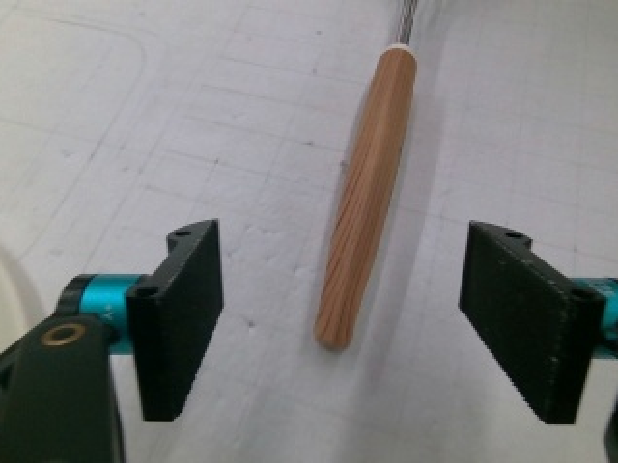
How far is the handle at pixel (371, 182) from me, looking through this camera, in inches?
5.9 inches

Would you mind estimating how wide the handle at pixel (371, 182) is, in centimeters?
1.7 centimeters

